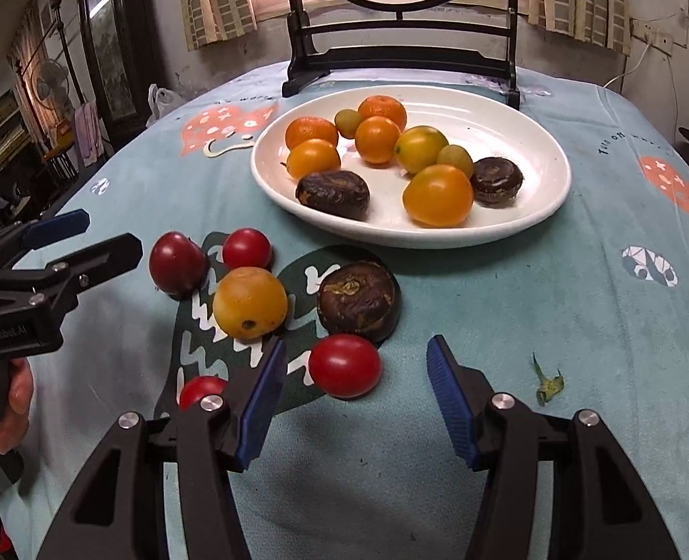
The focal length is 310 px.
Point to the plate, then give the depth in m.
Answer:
[538,209], 0.153 m

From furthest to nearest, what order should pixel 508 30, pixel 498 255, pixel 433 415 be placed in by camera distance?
pixel 508 30, pixel 498 255, pixel 433 415

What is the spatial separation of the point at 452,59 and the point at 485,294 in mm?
400

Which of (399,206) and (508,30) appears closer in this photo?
(399,206)

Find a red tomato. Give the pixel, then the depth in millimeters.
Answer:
(344,366), 120 millimeters

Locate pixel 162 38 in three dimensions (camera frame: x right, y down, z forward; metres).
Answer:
(-0.965, -1.211, 0.985)

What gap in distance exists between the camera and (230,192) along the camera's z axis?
9.64 inches

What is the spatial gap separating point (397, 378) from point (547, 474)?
84 millimetres

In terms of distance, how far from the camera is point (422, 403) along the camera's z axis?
0.404 ft

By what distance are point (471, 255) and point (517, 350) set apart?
0.065m

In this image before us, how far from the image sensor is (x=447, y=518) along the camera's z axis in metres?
0.088

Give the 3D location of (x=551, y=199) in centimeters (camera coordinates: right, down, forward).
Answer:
(12.7, -4.9, 15.2)

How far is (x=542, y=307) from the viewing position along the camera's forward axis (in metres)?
0.139

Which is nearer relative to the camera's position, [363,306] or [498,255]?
[363,306]

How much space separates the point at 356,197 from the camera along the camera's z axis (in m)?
0.174

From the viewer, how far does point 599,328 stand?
121mm

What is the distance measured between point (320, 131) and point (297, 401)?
19.3 cm

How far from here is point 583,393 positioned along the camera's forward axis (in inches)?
4.11

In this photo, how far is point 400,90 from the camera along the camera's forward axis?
0.294 metres
